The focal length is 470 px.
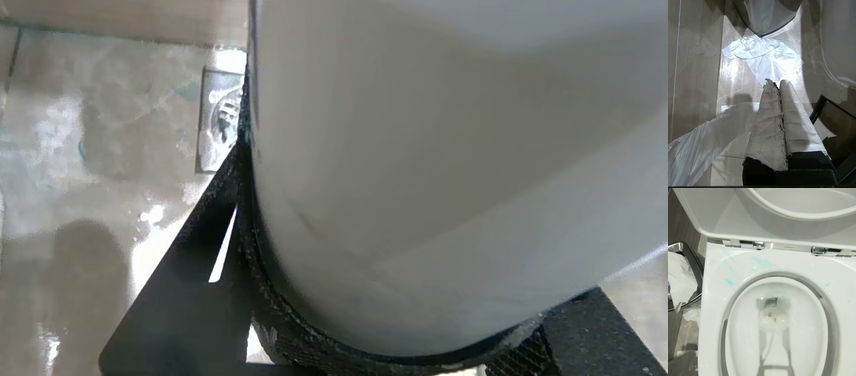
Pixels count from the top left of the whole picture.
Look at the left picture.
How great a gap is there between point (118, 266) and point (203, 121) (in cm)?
15.5

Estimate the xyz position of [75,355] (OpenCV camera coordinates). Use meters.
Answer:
(-0.207, 0.133, 0.364)

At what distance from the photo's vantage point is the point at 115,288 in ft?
1.263

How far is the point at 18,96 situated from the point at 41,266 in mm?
157

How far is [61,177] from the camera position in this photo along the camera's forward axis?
39.7cm

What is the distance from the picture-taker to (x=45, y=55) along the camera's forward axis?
423mm

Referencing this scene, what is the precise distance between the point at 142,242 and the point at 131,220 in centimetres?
2.2

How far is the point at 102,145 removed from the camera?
1.359ft

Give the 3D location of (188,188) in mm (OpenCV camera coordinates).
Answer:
(-135, 0, 425)

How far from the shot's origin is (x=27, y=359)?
35.5cm

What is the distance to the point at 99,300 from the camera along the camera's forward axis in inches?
14.92

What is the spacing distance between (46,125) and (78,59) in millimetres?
74

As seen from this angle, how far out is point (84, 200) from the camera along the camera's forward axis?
397 mm

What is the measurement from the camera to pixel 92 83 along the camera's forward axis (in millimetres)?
428

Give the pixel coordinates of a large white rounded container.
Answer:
[467, 93]
